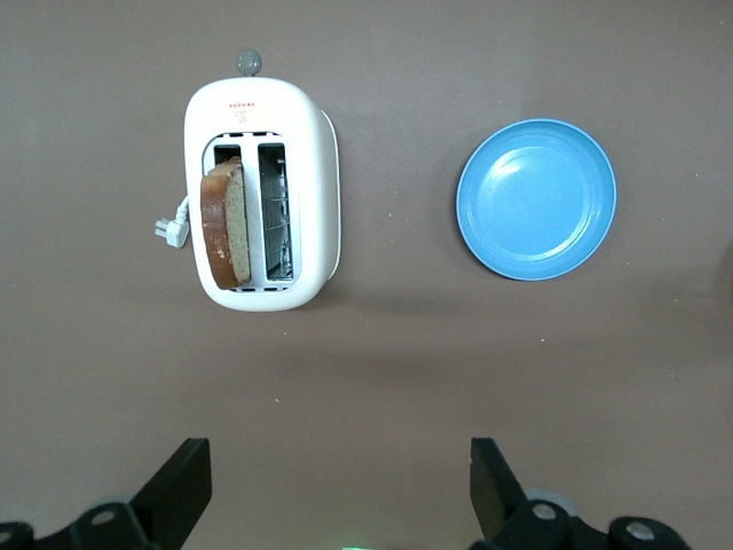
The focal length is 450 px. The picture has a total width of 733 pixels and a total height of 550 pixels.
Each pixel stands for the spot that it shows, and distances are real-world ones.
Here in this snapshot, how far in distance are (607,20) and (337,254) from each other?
17.02 inches

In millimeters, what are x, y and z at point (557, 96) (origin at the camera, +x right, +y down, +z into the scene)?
(232, -227, 546)

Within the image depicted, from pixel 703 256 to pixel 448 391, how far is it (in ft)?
1.26

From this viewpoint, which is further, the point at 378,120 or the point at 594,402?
the point at 594,402

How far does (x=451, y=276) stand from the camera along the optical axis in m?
0.59

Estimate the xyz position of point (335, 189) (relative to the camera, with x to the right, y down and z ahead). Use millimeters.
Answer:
(-41, -106, 520)

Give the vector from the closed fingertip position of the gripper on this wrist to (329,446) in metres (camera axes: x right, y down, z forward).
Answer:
(-0.049, 0.179, 0.479)

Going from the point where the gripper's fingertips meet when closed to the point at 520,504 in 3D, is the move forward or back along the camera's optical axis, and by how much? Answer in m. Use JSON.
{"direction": "back", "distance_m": 0.053}

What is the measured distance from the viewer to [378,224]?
58.1 cm

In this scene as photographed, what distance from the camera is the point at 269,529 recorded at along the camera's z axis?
26.52 inches

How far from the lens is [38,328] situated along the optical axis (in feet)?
2.02

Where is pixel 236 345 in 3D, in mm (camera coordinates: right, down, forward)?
(-186, 91, 617)

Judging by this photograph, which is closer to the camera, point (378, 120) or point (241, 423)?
point (378, 120)

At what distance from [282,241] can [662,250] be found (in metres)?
0.49

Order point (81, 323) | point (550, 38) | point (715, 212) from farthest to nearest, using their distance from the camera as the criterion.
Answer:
point (81, 323)
point (715, 212)
point (550, 38)

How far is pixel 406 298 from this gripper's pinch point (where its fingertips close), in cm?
44.0

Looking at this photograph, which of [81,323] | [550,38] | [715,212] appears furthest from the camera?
[81,323]

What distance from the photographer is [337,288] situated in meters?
0.60

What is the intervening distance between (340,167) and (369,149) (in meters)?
0.04

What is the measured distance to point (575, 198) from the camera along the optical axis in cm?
56.1

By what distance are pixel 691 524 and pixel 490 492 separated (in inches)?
29.86

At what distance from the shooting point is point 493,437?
2.085 ft

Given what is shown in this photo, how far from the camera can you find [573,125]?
0.53m

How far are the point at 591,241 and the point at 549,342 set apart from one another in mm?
146

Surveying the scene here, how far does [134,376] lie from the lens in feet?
2.06

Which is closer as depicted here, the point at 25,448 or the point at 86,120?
the point at 86,120

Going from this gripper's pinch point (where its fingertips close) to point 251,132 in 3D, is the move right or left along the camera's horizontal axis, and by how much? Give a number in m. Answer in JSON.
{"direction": "left", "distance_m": 0.099}
